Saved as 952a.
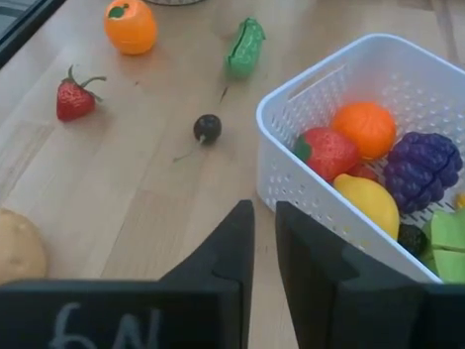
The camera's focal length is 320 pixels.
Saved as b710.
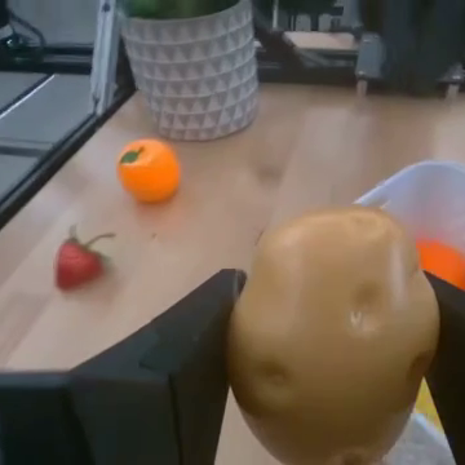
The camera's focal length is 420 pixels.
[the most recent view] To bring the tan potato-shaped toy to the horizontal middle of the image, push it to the left.
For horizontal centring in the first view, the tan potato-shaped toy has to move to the right.
